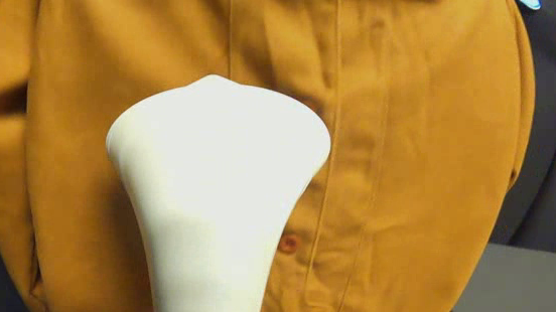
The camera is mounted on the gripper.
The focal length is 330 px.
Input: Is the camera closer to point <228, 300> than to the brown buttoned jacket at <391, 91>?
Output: Yes.
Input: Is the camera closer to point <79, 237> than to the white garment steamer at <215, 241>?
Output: No.
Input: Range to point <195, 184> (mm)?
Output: 111 millimeters.
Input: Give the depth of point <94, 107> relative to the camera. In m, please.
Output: 0.180 meters.
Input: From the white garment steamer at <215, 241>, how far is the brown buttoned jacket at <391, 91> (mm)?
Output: 159 millimeters.
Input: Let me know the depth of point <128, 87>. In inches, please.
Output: 7.2 inches.
